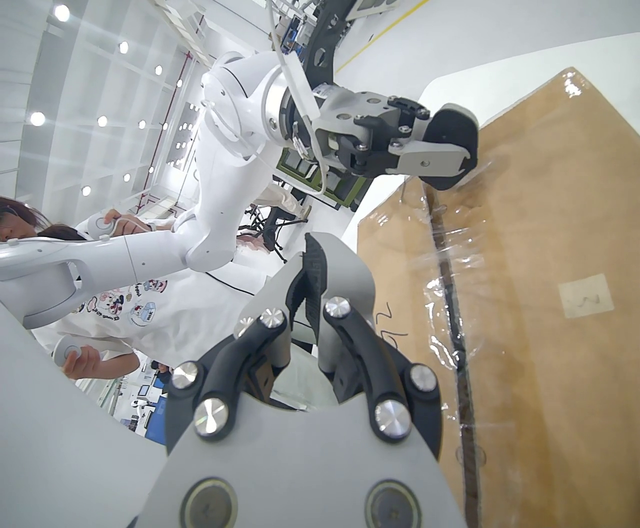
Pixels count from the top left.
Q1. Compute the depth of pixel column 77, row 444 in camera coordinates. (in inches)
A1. 8.4 in.

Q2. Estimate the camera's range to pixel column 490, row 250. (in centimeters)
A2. 15.5 cm.

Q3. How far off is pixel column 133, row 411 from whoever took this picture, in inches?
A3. 164.0 in.

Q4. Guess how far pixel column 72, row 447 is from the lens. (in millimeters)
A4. 209 mm.

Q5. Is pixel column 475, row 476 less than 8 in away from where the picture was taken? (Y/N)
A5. Y.

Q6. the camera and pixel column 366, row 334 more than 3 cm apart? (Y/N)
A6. Y.

